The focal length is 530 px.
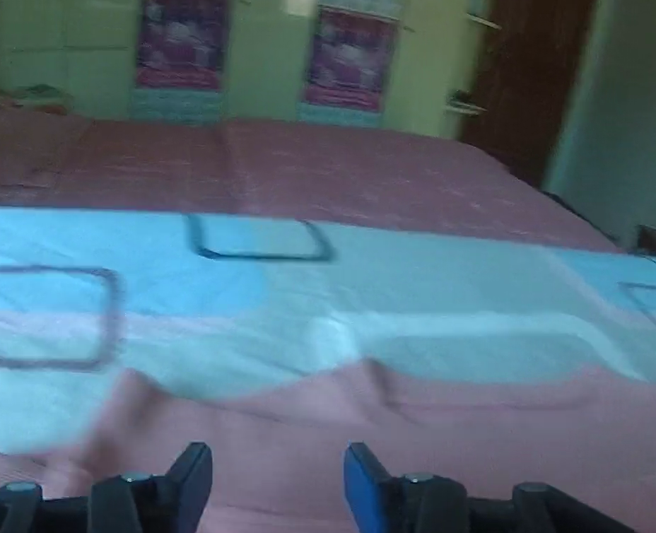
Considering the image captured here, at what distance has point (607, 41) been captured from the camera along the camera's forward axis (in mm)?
2950

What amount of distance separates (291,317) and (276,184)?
913mm

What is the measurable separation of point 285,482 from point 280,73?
89.41 inches

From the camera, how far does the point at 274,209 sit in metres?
1.072

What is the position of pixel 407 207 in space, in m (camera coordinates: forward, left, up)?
(1.218, -0.186, 0.139)

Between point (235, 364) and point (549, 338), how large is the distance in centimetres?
24.2

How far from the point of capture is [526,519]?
8.1 centimetres

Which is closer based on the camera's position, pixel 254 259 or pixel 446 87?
pixel 254 259

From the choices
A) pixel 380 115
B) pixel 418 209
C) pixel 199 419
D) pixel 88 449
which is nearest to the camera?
pixel 88 449

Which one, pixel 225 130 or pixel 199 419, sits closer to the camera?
pixel 199 419

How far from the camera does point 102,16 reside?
191.2 cm

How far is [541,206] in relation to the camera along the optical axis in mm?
1428

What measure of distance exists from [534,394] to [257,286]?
0.647 feet

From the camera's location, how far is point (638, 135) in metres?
2.767

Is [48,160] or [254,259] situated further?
[48,160]

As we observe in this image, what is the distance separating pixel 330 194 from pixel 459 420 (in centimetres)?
97.5

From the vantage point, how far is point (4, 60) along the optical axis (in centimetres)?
185.4

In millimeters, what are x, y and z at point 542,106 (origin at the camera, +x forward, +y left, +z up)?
(3188, -1427, 1088)

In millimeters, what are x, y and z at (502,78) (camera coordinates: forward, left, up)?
(3017, -1091, 1191)

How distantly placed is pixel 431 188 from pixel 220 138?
689mm

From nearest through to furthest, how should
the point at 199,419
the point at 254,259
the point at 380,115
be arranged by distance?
the point at 199,419
the point at 254,259
the point at 380,115

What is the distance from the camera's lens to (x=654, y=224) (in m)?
2.648

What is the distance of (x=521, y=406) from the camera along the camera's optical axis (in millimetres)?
297
